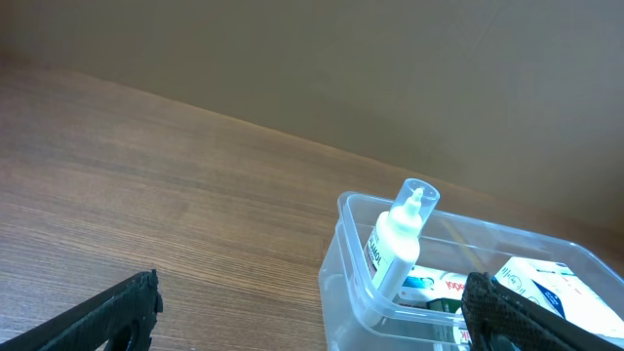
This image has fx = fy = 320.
Operator: Horizontal alignment with the container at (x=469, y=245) requires moving which way, left or right? Format: JSON
Robot: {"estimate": "right"}
Operator: how far forward along the approach axis is the bottle at (x=393, y=245) relative to the finger tips
(in cm) Format: JSON
Robot: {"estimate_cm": 12.7}
Operator: What side-to-side motion aligns the claw with the bottle at (x=393, y=245) (cm)? Format: JSON Positive means left.
Robot: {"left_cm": -6.3}
Operator: How far must the end effector move forward until its tips are level with the container (cm)? Format: JSON
Robot: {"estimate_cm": 21.3}
